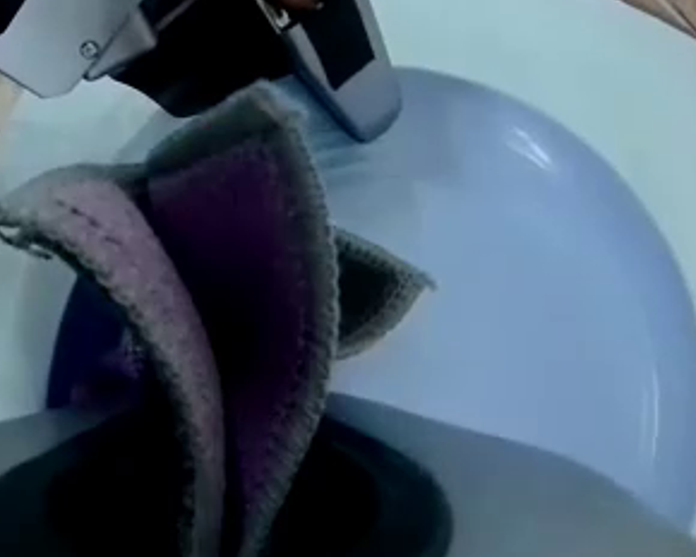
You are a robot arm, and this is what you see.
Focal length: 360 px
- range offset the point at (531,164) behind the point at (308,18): 8 cm
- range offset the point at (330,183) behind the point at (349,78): 4 cm
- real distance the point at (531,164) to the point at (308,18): 13 cm
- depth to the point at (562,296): 16 cm
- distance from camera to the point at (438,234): 15 cm
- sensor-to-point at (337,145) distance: 15 cm
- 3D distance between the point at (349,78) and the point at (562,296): 13 cm
